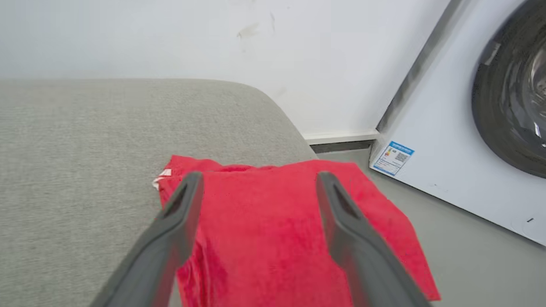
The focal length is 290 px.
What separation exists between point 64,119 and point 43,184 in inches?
3.62

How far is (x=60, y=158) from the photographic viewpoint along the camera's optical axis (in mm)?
234

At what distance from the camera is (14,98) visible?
285 mm

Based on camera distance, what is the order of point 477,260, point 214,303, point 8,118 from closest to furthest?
point 214,303 < point 8,118 < point 477,260

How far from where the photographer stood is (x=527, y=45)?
55.2 cm

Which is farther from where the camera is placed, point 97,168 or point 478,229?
point 478,229

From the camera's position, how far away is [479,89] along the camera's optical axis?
63.4 centimetres

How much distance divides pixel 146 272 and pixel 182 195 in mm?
30

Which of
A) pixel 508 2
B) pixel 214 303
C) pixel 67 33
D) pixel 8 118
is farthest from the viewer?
pixel 508 2

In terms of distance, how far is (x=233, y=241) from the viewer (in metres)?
0.178

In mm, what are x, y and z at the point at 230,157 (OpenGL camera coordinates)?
(-45, -4, -296)

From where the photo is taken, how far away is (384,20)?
0.651m

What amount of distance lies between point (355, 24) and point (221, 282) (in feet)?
2.078

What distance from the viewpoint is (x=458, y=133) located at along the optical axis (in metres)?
0.705

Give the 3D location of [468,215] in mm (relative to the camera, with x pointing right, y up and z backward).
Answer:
(561, -177, -829)

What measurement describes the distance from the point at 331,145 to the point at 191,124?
593 mm

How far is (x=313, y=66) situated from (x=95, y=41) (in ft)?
1.470

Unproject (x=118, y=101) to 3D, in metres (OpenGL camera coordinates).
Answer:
(-0.181, 0.062, -0.323)

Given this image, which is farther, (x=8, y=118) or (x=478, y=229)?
(x=478, y=229)

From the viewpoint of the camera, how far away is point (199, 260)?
0.160 meters

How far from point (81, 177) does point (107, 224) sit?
0.179ft

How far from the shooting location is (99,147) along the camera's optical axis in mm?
257

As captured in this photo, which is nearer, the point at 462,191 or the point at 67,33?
the point at 67,33
